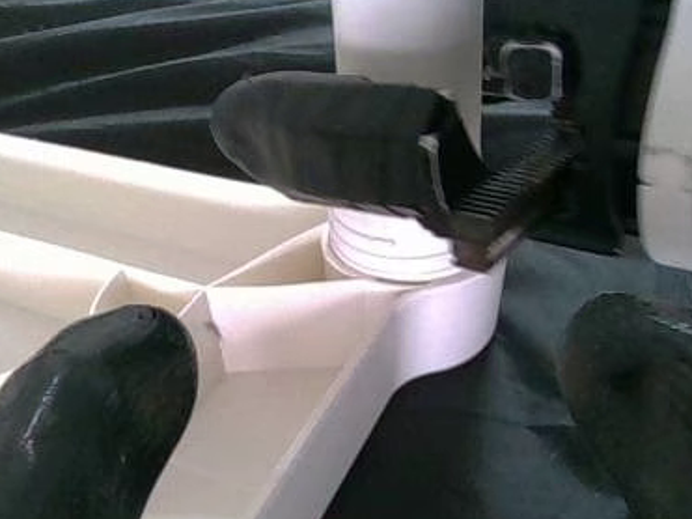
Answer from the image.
From the camera, how far is pixel [99, 376]? Answer in centimeters. 7.6 cm
How far is pixel [194, 6] from me, looking through this camera? Answer in centimeters. 51.6 cm
What's the distance to pixel [420, 432] from the camera position? Answer in centimeters. 22.2 cm
What's the camera's distance to pixel [470, 86]? Answer in centimeters. 19.5 cm
Could you estimate how far pixel [489, 443] is from the camera? Answer in centimeters. 21.6 cm
How far does the camera sit from pixel [396, 98]? Answer in centimeters. 16.0 cm
